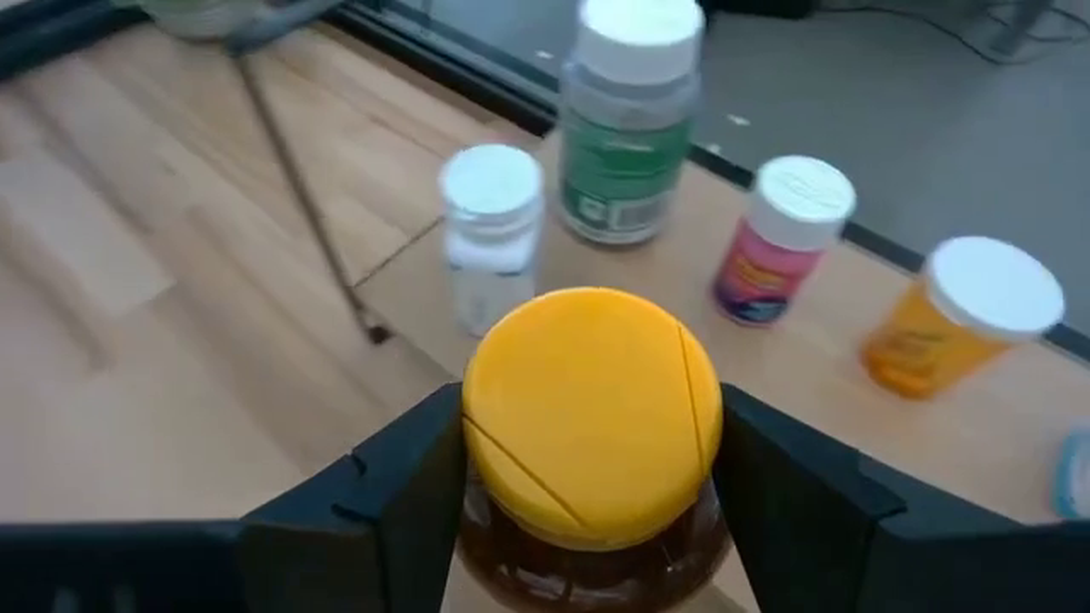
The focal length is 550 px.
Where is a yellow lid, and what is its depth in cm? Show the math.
Location: (591, 401)
Opposite edges: (592, 288), (592, 549)
Apparent span = 549 - 288 = 261 px
Real span ≈ 4.7 cm
Depth = focal length × real span / apparent span = 550 × 4.7 / 261 = 9.9 cm
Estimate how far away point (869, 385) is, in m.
0.257
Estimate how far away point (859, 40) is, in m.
2.014
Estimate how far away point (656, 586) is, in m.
0.106
